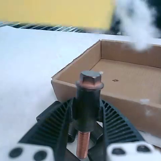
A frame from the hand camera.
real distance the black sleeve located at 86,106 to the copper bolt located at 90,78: 0.8 in
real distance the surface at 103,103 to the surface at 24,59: 12.7 in
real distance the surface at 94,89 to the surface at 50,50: 13.4 in
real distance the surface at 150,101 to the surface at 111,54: 5.4 in
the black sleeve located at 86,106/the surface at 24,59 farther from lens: the surface at 24,59
